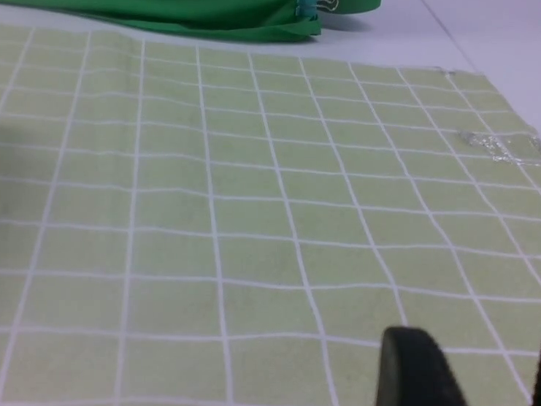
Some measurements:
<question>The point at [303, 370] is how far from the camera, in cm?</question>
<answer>31.3 centimeters</answer>
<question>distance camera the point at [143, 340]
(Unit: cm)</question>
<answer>30.8 centimeters</answer>
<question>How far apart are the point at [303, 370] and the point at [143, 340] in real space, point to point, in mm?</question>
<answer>76 millimeters</answer>
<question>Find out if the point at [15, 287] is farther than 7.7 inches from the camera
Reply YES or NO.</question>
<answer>YES</answer>
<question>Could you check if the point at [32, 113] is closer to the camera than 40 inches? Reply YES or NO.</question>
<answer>YES</answer>
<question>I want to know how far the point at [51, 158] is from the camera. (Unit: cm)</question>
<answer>41.7 centimeters</answer>
